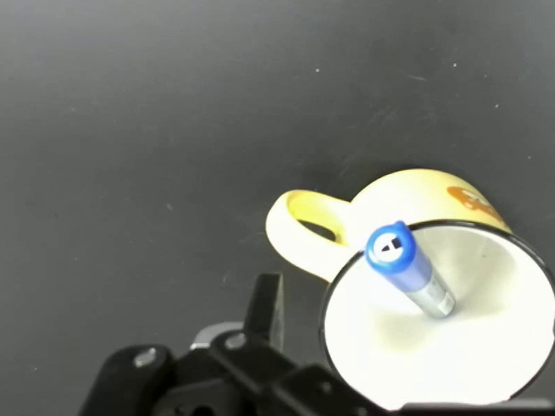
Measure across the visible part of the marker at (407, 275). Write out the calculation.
True span ≈ 1.6 cm
Endpoints: (392, 285), (430, 261)
Span in pixels = √((430 - 392)² + (285 - 261)²) = 45 px
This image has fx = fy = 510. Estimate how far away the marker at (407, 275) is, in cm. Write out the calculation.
Distance from the camera = focal length · true span / span in pixels = 510 · 1.6 / 45 = 18.1 cm
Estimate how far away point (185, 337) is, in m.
0.319
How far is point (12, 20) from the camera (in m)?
0.245
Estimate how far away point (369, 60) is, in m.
0.244
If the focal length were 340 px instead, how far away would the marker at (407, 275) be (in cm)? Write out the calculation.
Distance from the camera = focal length · true span / span in pixels = 340 · 1.6 / 45 = 12.1 cm
